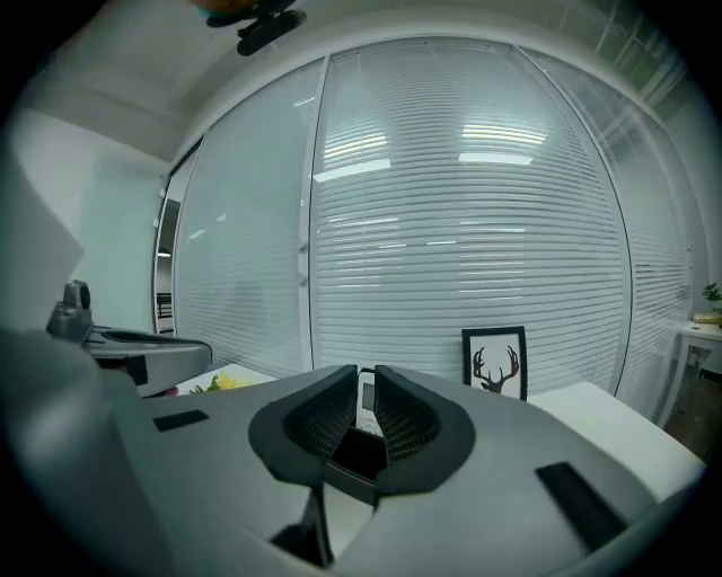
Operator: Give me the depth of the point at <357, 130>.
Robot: Approximately 46.8 centimeters.
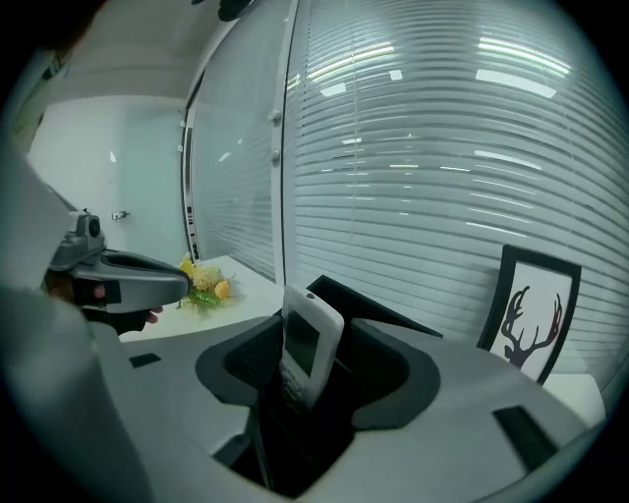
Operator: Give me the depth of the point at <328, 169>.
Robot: Approximately 27.3 centimeters.
